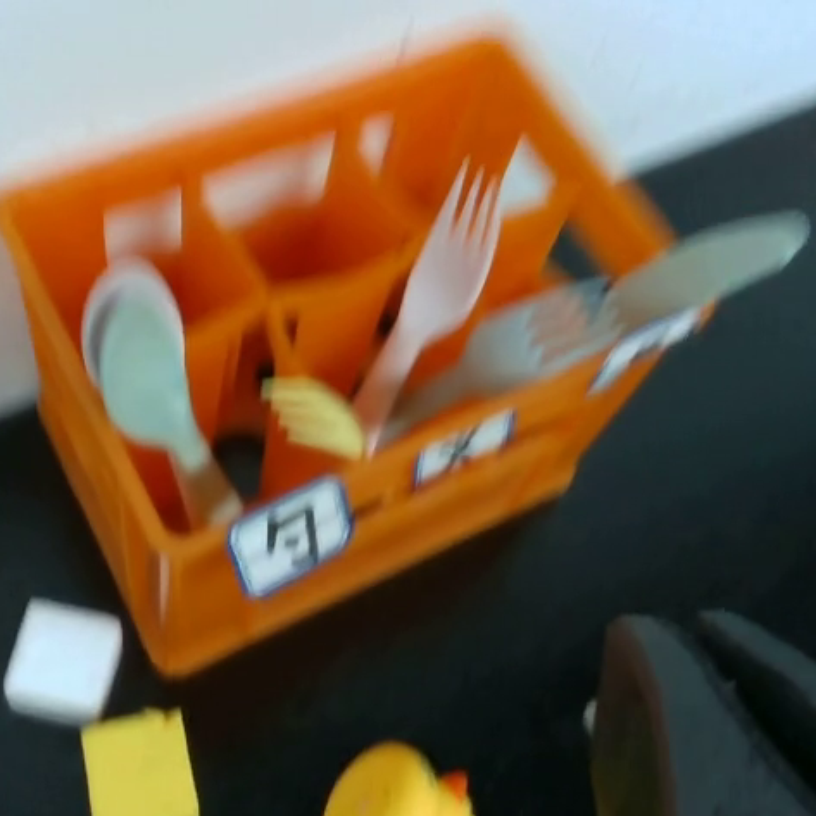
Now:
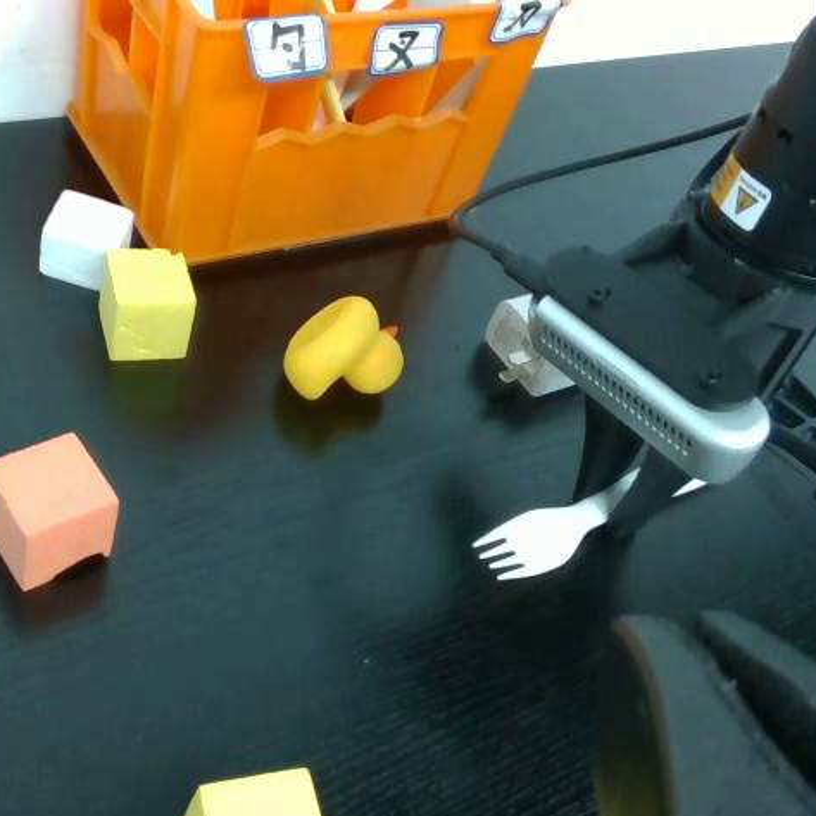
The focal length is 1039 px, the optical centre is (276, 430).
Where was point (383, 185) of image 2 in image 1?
[446, 519]
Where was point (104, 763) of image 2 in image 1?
out of view
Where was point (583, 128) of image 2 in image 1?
hidden
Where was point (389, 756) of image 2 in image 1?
out of view
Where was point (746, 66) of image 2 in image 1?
out of view
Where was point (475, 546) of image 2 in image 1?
out of view
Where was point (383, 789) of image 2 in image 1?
out of view
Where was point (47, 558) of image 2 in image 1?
out of view
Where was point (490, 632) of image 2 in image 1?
out of view
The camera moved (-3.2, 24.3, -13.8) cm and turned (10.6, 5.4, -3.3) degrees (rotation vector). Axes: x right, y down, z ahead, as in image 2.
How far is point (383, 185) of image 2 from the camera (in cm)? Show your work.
In image 1: (446, 519)
Lens distortion: small
Corrected for the turn = (446, 519) rotated by (-10.6, -5.4, 3.3) degrees = (339, 723)
Shift in y = 723 − 185 = 538 px
Pixels from centre = 723 − 430 = 293 px
Depth = (focal length × move down − pixels from centre × move ahead) ÷ shift = (1039 × 24.3 − 293 × (-13.8)) ÷ 538 = (25247.7 − (-4043.4)) ÷ 538 = 29291.1 ÷ 538 = 54.4 cm
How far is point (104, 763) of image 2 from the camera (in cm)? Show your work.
In image 1: out of view, so can't triangulate
Estimated depth ≈ 35.1 cm
